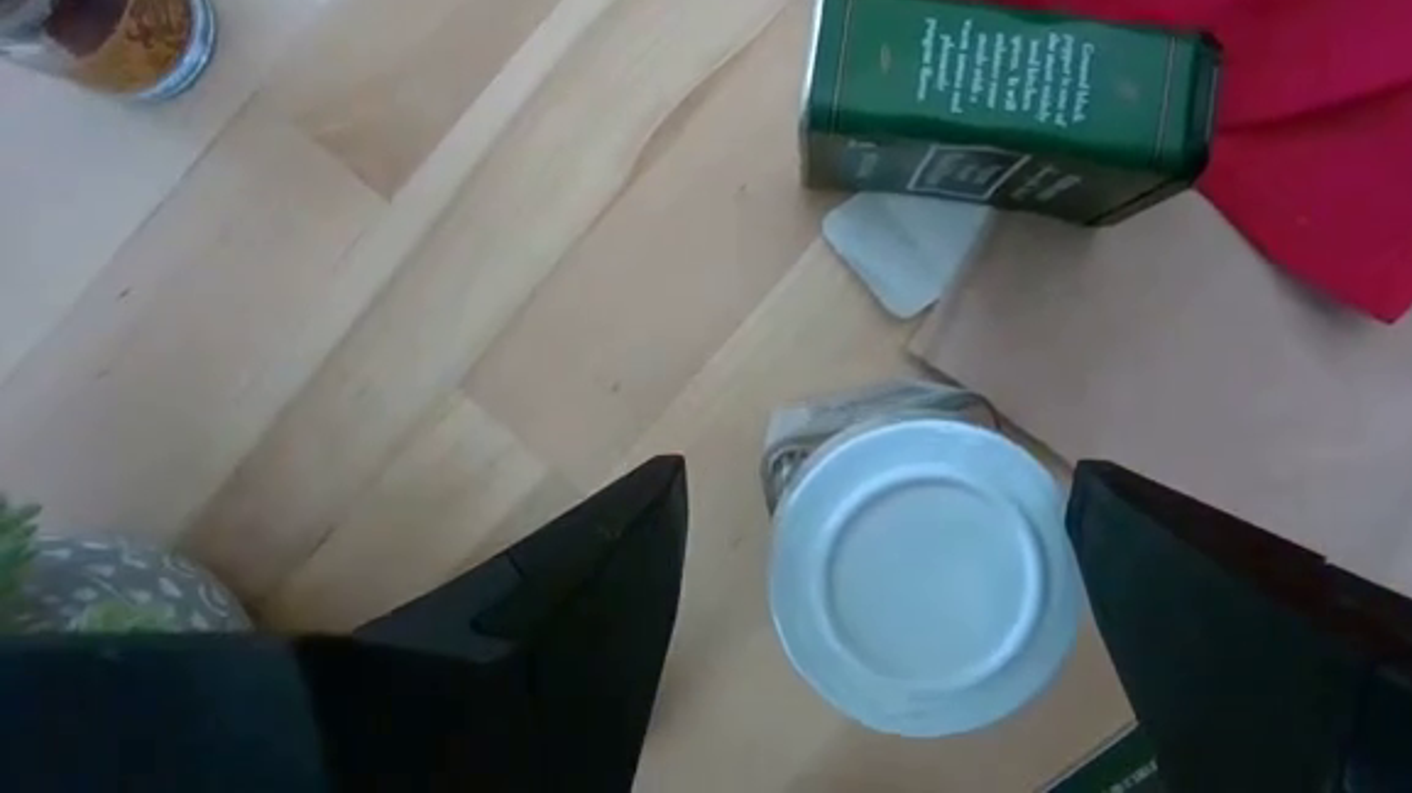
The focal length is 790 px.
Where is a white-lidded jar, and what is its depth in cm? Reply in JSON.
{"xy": [923, 573], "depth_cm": 10.6}
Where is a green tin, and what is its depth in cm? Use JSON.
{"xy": [1009, 104], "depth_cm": 15.8}
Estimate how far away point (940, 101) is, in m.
0.158
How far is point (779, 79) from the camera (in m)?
0.217
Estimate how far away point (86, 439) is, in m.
0.223
